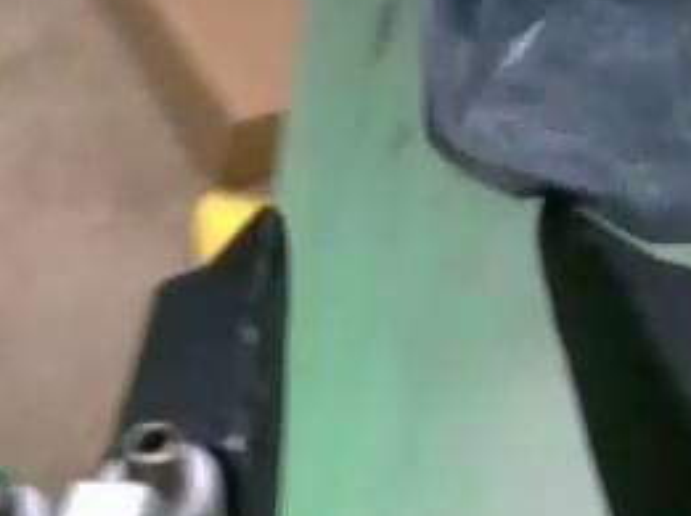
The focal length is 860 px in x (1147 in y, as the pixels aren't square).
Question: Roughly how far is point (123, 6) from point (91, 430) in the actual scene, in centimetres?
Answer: Close to 37.0 centimetres.

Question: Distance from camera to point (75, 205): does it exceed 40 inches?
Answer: No.

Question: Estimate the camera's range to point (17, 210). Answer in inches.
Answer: It's about 25.4 inches away.

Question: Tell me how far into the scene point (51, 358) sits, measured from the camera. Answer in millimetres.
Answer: Looks like 579 millimetres.

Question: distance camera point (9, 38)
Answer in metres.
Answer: Roughly 0.763 metres from the viewpoint.

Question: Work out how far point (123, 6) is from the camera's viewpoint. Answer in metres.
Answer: Somewhere near 0.813 metres.

